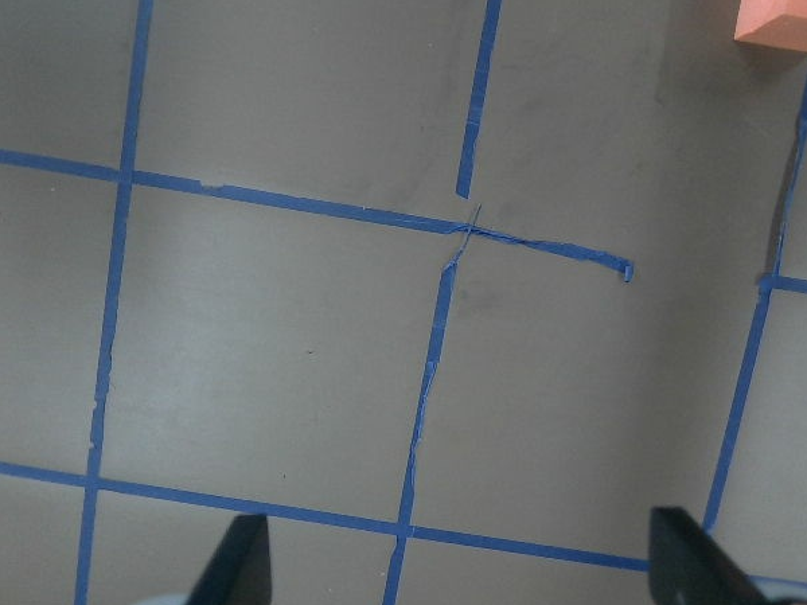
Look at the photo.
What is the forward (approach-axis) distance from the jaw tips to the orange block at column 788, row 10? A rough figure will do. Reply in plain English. 25 cm from the fingertips.
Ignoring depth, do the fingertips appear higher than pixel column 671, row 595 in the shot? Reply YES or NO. YES.
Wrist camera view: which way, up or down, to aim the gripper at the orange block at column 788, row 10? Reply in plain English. Needs to go up.
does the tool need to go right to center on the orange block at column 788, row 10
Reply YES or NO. YES
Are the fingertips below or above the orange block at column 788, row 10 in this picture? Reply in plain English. In the picture, the fingertips are below the orange block at column 788, row 10.
